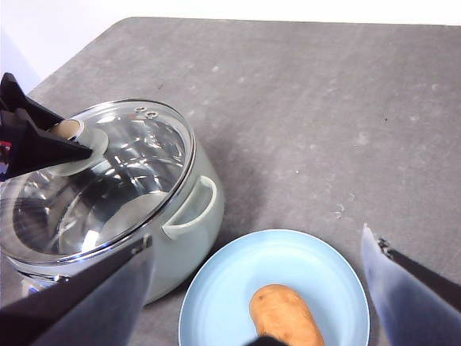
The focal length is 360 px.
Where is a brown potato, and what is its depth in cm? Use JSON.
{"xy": [281, 315], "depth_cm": 33.5}
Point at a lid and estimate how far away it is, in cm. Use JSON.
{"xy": [64, 212], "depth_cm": 47.3}
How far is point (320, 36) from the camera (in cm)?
74.2
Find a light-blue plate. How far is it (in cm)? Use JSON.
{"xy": [293, 259], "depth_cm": 42.5}
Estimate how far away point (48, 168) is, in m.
0.392
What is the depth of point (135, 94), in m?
0.740
